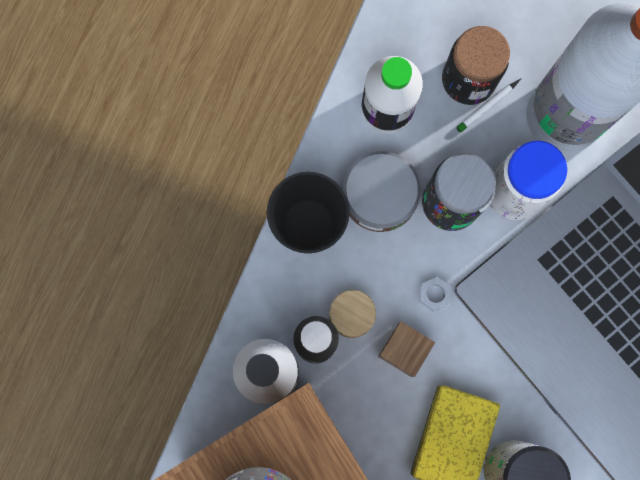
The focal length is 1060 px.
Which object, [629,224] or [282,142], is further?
[282,142]

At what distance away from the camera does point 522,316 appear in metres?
1.14

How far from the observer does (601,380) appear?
3.722ft

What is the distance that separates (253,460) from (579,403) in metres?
0.44

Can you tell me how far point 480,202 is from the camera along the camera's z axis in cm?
105.2

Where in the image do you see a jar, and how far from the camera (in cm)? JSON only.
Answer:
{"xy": [459, 191], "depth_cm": 105.4}

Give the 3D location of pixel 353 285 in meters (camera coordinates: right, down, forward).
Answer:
(0.037, 0.050, 1.159)

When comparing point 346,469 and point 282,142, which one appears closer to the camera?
point 346,469

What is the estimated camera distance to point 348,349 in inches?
45.25

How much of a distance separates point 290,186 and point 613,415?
0.42 metres

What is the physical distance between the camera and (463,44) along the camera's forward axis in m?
1.09

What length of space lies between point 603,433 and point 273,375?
0.39 metres

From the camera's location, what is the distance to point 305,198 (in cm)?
116.0

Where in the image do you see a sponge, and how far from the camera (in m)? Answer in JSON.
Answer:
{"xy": [455, 436], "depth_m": 1.100}

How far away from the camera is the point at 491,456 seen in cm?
110.8

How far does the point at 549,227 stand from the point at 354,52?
29.4cm

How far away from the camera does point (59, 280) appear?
186.7 centimetres

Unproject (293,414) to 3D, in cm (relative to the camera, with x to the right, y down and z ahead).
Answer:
(-2.1, 14.0, 84.9)

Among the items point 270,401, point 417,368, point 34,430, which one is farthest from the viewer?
point 34,430
